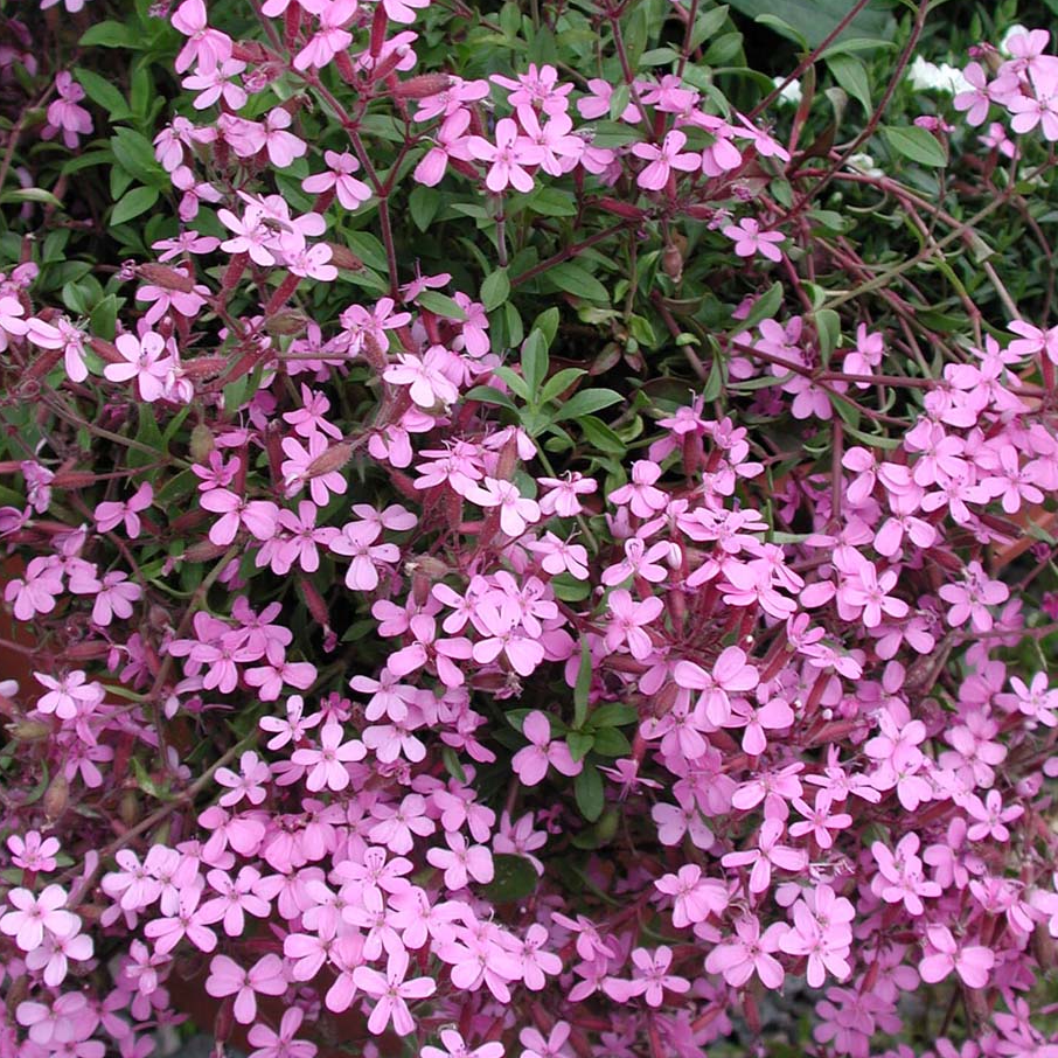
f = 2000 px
I'd like the distance from the camera to the pink five-petaled flower at pixel <392, 993>. Around 40.3 centimeters
Estimate the distance between the camera and the green leaf at pixel <583, 683>. Around 42.6 centimeters
How far away does the surface at <911, 775> sit from the point where this was shot? Around 44.6 centimeters
